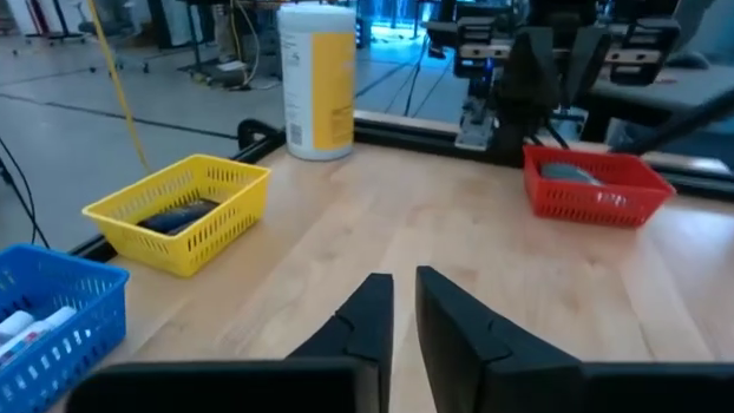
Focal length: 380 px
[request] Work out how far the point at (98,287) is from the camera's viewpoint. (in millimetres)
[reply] 289 millimetres
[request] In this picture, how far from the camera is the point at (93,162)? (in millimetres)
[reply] 2589 millimetres
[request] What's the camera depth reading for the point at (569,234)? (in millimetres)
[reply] 451 millimetres
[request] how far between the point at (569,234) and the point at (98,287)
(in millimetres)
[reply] 476 millimetres
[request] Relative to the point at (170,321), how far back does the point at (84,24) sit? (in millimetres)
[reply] 4472 millimetres
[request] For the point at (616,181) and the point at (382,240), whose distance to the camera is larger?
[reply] the point at (616,181)
